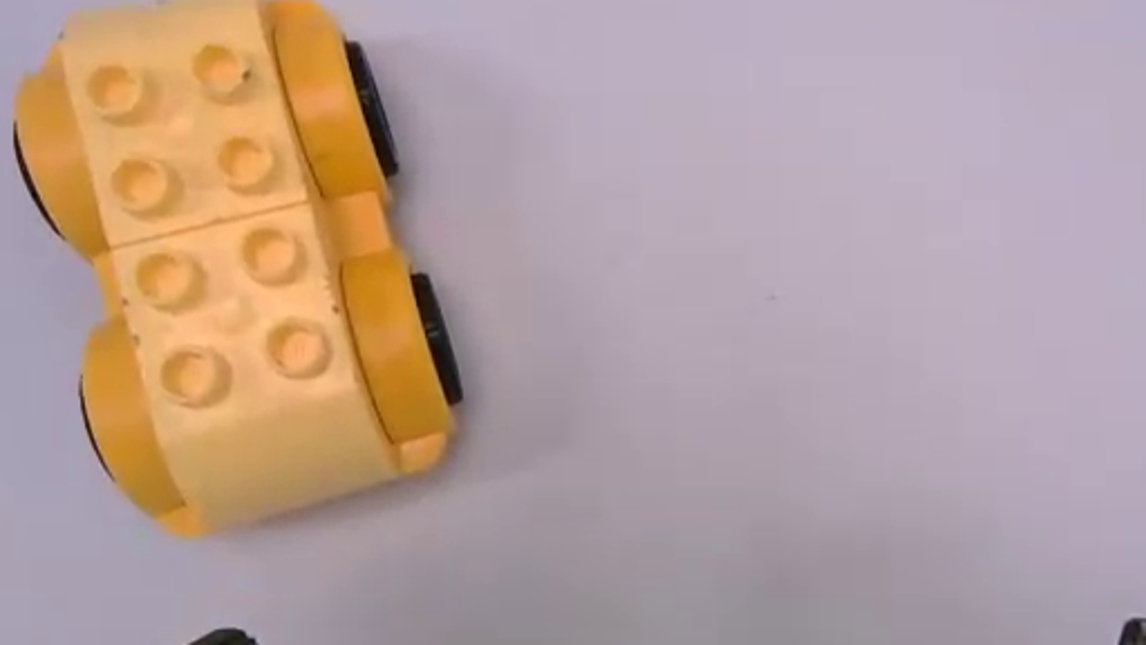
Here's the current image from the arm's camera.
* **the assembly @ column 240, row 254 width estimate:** 51 mm.
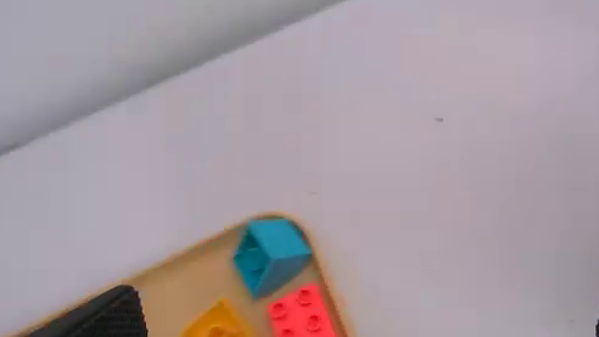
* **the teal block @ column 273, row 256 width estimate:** 45 mm.
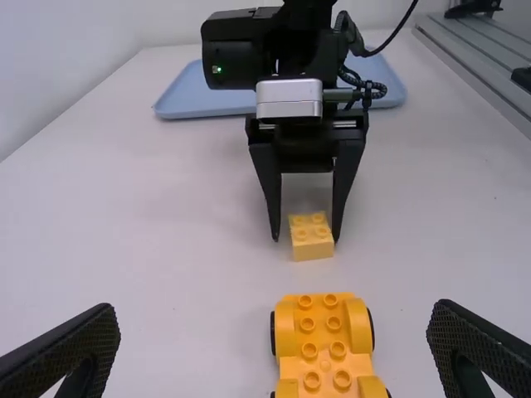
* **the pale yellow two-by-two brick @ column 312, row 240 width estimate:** 32 mm.
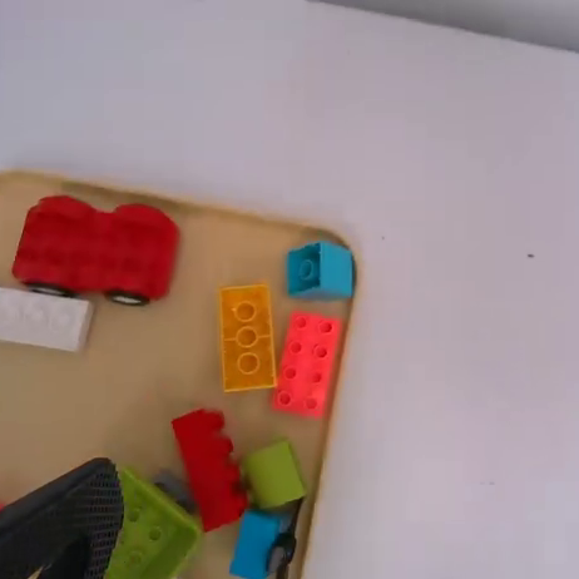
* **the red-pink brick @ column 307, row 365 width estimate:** 34 mm.
